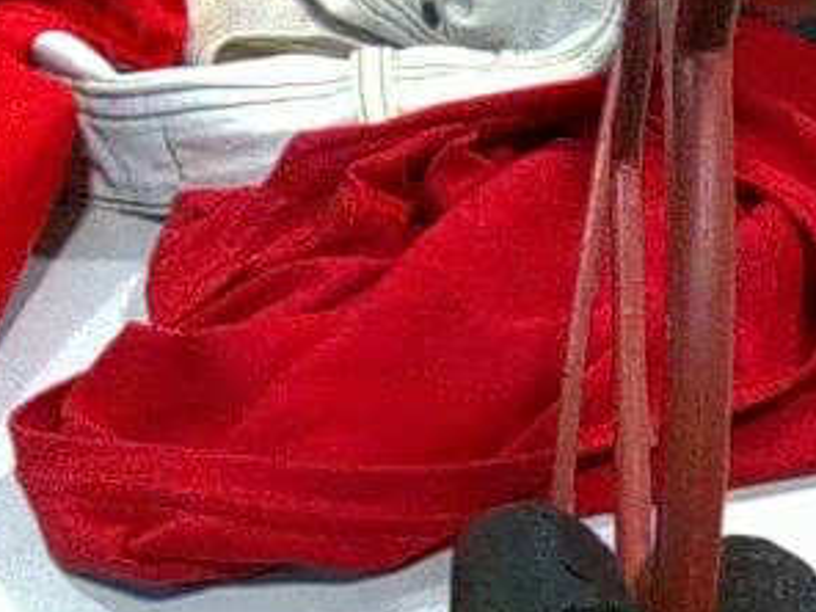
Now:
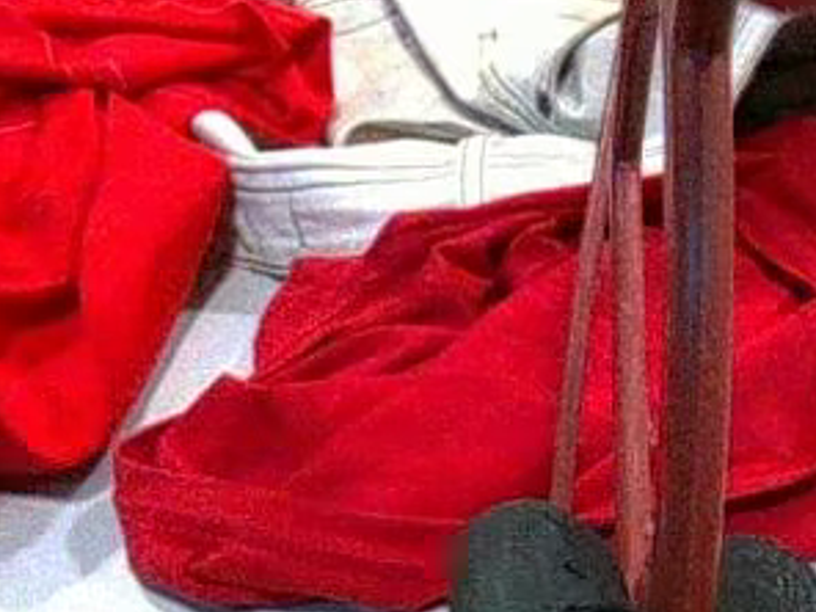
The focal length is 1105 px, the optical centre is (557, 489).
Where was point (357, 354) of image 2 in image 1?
[275, 292]
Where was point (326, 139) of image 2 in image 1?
[188, 60]
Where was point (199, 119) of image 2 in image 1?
[41, 40]
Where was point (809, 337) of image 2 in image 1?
[768, 246]
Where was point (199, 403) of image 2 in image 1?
[104, 359]
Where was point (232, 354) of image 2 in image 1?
[112, 302]
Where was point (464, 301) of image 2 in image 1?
[387, 226]
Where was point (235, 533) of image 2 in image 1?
[176, 503]
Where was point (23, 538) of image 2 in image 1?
out of view
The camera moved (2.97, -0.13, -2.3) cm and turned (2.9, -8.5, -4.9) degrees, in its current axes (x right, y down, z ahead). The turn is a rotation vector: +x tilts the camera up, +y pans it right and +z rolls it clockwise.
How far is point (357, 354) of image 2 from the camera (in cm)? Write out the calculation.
In image 1: (275, 292)
Lens distortion: small
With the camera's turn undone = (275, 292) rotated by (-2.9, 8.5, 4.9) degrees = (461, 338)
Disparity in x = 461 - 357 = 104 px
Pixels from centre = 461 - 557 = -96 px
Depth = (focal length × move right - pixels from centre × move ahead) / disparity = (1105 × 2.97 - (-96) × (-2.3)) / 104 = (3281.85 - 220.8) / 104 = 3061.05 / 104 = 29.4 cm
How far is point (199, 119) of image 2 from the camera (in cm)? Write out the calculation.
In image 1: (41, 40)
Lens distortion: small
With the camera's turn undone = (41, 40) rotated by (-2.9, 8.5, 4.9) degrees = (271, 93)
Disparity in x = 271 - 199 = 72 px
Pixels from centre = 271 - 557 = -286 px
Depth = (focal length × move right - pixels from centre × move ahead) / disparity = (1105 × 2.97 - (-286) × (-2.3)) / 72 = (3281.85 - 657.8) / 72 = 2624.05 / 72 = 36.4 cm
